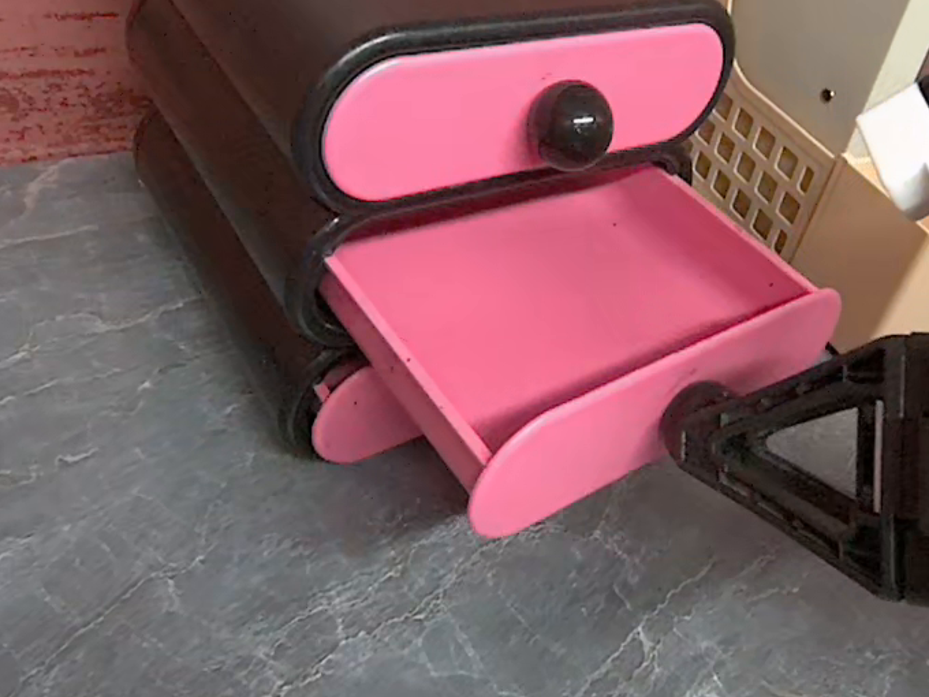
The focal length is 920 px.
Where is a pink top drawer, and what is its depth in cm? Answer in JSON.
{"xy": [426, 127], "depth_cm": 31.0}
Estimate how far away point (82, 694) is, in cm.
30.2
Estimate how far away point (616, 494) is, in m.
0.412
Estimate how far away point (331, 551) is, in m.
0.360
